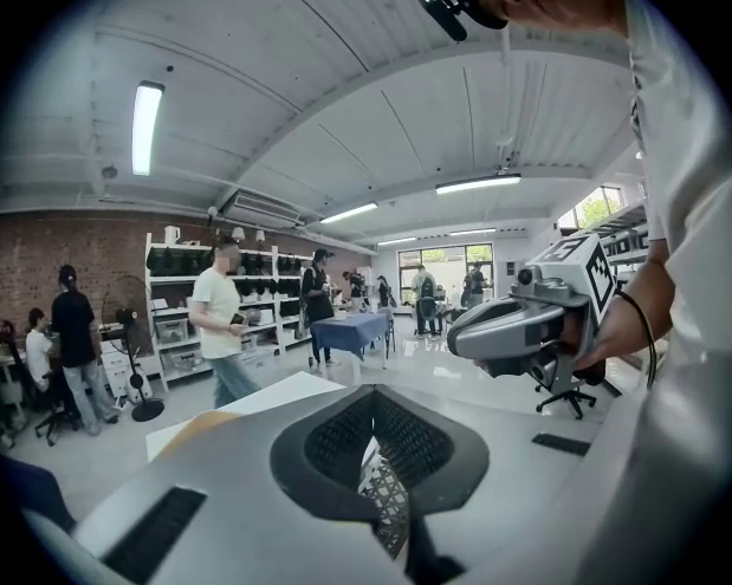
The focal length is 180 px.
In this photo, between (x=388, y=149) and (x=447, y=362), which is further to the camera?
(x=447, y=362)

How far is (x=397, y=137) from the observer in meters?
1.716

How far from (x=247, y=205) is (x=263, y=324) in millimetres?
2012

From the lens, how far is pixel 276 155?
72.51 inches

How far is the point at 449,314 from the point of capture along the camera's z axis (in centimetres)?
355.3

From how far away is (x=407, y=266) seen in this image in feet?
17.499

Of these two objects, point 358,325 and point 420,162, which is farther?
point 420,162

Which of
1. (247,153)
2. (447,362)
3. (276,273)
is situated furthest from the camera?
(276,273)

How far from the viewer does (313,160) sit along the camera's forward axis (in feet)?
6.762

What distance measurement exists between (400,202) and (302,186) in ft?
6.328

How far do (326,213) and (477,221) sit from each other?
11.560 feet

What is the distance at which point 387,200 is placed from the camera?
2.989 meters

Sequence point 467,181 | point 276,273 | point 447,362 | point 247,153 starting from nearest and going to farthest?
point 247,153 → point 467,181 → point 447,362 → point 276,273

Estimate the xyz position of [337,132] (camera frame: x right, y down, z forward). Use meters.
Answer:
(-0.325, -1.787, 1.618)

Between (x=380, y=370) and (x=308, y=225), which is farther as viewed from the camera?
(x=308, y=225)

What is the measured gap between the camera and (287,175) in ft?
7.612

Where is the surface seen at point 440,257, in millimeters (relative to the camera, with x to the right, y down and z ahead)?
(2160, -1043, 4926)

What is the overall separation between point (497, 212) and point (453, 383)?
3.857 meters

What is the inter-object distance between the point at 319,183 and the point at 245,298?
7.301 feet

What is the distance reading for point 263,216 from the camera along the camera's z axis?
2951 millimetres

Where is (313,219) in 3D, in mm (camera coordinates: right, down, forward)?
(-1158, -1635, 3766)

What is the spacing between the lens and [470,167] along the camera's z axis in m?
2.139

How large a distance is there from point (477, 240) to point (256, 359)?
580.8cm
